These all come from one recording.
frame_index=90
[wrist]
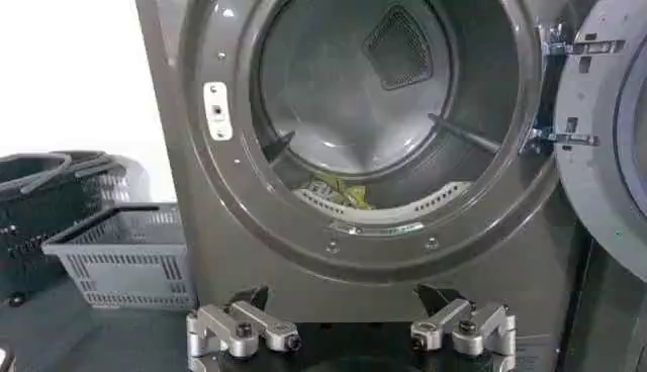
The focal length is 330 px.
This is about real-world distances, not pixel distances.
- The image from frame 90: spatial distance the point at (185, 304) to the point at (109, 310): 18 mm
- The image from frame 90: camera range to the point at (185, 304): 70 mm
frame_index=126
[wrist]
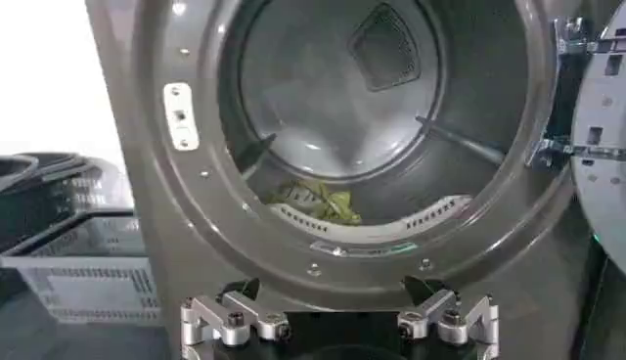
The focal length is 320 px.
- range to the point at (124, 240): 81 mm
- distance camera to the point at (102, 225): 80 mm
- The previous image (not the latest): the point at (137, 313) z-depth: 70 mm
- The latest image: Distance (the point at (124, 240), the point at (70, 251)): 11 mm
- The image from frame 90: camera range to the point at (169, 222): 88 mm
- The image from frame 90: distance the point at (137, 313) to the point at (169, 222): 25 mm
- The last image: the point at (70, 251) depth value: 73 mm
